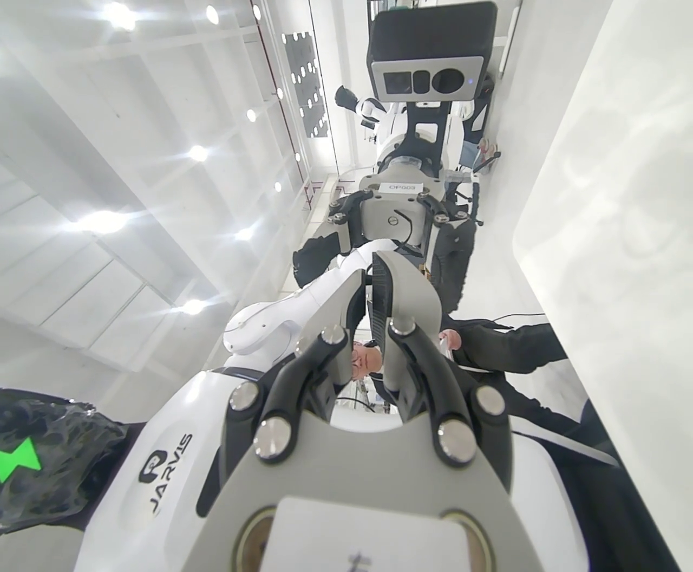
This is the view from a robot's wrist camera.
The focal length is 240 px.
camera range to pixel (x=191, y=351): 4.1 metres
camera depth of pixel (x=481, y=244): 2.6 metres
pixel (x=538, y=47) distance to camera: 1.6 metres
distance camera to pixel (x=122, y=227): 3.2 metres
